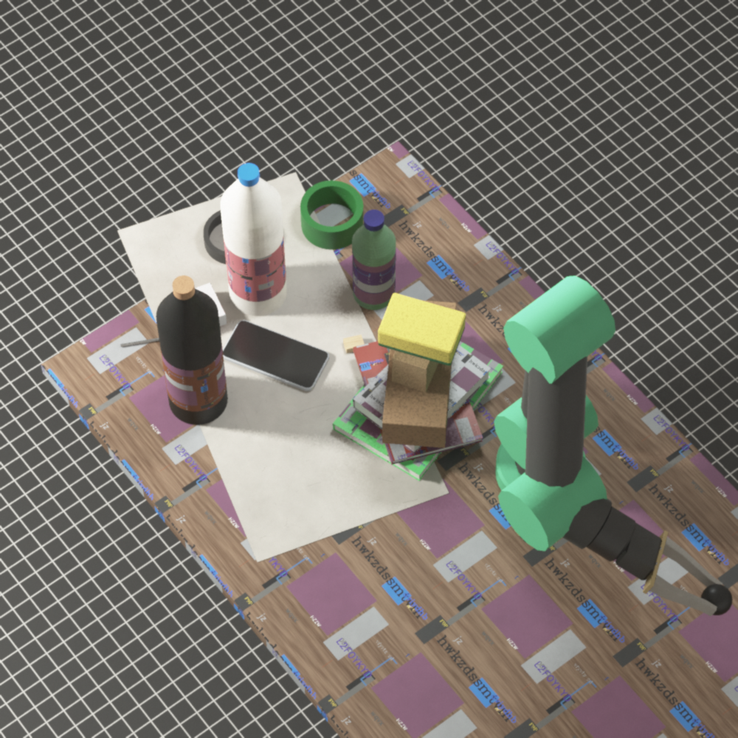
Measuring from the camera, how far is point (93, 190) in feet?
14.874

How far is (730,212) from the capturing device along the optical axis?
14.771 ft

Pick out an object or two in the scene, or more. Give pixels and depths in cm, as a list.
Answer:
- bottle (373, 262): 340.1 cm

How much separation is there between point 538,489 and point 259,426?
0.525 metres

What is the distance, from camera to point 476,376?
3387 millimetres

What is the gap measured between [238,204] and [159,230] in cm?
32.8

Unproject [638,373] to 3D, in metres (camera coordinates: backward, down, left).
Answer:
(-4.312, 0.009, -0.503)

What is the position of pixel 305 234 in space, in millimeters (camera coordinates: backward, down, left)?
(-3572, -208, 98)

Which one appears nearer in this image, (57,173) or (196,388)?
(196,388)

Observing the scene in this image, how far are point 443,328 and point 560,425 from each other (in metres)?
0.285

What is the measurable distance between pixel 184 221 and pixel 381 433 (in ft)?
1.648

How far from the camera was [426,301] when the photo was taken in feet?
11.106

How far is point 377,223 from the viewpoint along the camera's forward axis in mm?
3354

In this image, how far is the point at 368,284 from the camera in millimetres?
3453

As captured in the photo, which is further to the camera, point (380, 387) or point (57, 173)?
point (57, 173)

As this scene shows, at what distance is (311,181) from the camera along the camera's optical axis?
4.544 m

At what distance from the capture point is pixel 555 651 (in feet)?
10.563

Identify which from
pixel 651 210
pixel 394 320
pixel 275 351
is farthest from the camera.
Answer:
pixel 651 210
